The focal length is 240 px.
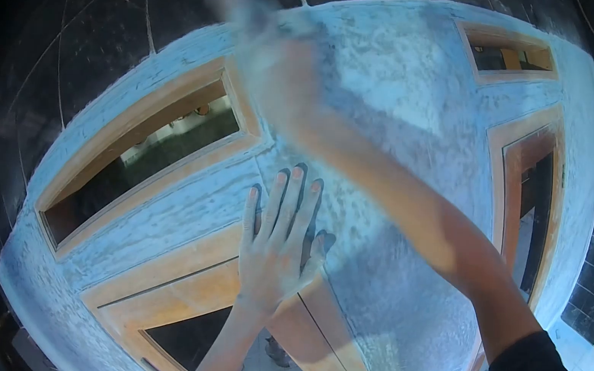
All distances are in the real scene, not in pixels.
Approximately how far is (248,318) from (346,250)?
0.161 meters

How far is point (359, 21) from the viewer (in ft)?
0.792

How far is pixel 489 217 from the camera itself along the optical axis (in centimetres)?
32.7

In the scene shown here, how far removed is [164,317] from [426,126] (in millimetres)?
499

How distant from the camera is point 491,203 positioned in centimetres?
32.1

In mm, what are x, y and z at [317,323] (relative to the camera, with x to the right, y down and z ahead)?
(28, 223, 331)

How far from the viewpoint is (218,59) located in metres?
0.237

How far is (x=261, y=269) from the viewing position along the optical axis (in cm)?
25.9

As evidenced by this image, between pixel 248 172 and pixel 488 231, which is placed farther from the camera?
pixel 488 231

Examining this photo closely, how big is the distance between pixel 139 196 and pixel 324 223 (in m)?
0.248

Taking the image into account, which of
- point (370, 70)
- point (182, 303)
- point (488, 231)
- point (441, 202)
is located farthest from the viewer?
point (488, 231)

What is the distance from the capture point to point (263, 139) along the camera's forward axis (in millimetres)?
263

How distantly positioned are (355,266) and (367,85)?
244 millimetres

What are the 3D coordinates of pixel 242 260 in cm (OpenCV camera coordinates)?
(-6.9, 9.1, 27.2)

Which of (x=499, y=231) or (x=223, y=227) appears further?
(x=499, y=231)

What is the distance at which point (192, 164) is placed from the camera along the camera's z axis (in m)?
0.261

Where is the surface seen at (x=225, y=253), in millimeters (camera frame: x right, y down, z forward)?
(-94, 86, 287)

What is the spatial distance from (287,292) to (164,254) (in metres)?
0.177

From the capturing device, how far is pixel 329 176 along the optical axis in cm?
27.8

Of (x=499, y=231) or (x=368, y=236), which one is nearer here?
(x=368, y=236)

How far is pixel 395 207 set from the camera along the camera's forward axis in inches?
7.85

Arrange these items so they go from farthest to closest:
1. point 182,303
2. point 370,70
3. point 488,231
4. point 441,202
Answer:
point 488,231
point 182,303
point 370,70
point 441,202

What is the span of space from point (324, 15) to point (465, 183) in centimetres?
32.1
